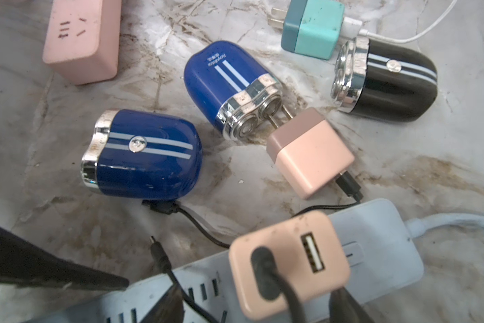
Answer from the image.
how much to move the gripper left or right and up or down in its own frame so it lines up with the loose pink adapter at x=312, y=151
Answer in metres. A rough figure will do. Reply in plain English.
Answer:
The in-plane displacement from the gripper axis to the loose pink adapter at x=312, y=151 amounts to 0.03 metres to the right and 0.03 metres up.
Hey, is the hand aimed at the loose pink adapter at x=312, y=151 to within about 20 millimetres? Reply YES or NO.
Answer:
NO
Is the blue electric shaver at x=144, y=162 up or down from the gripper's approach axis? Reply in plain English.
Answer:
For pointing at the blue electric shaver at x=144, y=162, the required vertical shift in the tool frame is up.
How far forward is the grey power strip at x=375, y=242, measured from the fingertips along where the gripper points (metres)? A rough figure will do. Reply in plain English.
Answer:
Looking down the gripper's axis, the fingertips are behind the grey power strip at x=375, y=242 by 0.03 metres.
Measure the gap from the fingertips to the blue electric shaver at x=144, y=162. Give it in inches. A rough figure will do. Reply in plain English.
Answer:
The gap between the jaw tips and the blue electric shaver at x=144, y=162 is about 4 inches.
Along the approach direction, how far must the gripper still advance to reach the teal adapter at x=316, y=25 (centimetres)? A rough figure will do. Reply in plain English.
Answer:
Projected onto the approach axis, the distance from the fingertips to the teal adapter at x=316, y=25 comes to 15 centimetres.
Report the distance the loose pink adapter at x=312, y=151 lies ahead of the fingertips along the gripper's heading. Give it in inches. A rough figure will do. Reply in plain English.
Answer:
The gripper's remaining advance to be level with the loose pink adapter at x=312, y=151 is 3 inches.
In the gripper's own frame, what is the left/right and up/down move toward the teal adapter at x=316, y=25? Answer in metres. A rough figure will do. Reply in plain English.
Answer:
To line the gripper up with the teal adapter at x=316, y=25 in its own frame, it should move 0.05 metres to the right and 0.10 metres up.
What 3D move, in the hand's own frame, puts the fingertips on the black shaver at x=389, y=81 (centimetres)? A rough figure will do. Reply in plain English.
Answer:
The fingertips will meet the black shaver at x=389, y=81 after a gripper-frame move of 9 centimetres to the right, 7 centimetres up and 10 centimetres forward.
